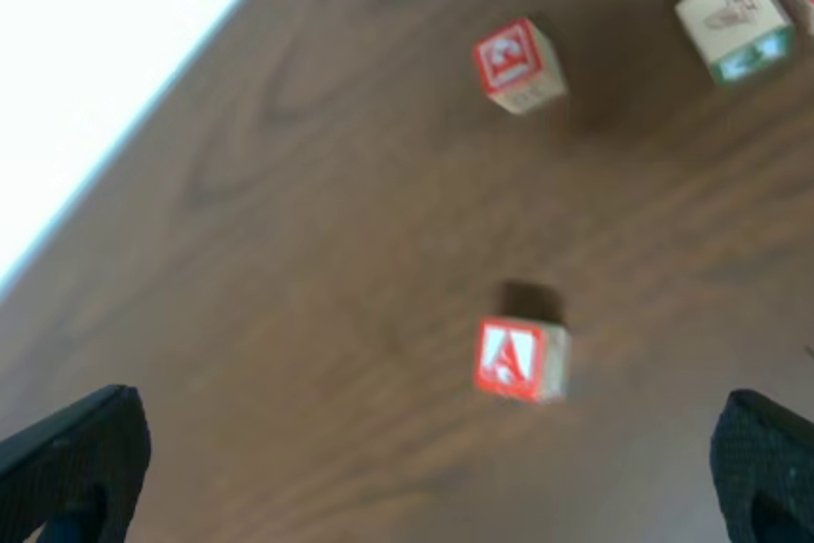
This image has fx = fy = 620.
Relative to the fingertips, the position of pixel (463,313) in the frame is higher.
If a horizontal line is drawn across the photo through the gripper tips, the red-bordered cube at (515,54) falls above it.
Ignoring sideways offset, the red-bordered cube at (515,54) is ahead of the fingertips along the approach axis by 0.214 m.
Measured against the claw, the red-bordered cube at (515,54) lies right.
